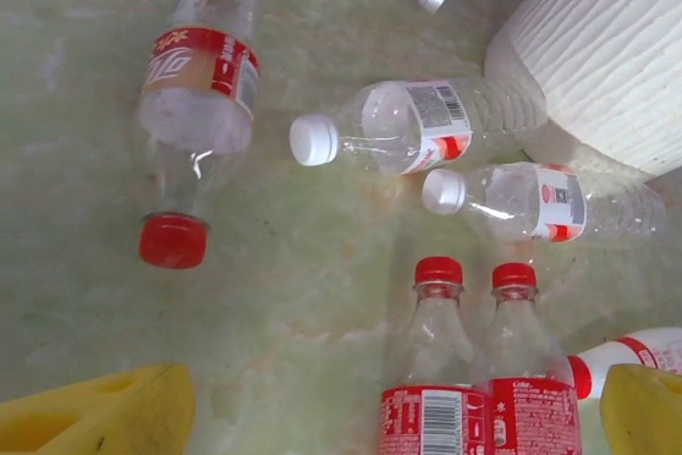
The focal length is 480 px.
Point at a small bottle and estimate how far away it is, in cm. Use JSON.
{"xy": [435, 453], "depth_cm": 22.3}
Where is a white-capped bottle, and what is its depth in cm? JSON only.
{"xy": [517, 202], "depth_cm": 34.8}
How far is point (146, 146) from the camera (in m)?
0.246
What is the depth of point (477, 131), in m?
0.355
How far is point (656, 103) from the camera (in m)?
0.384
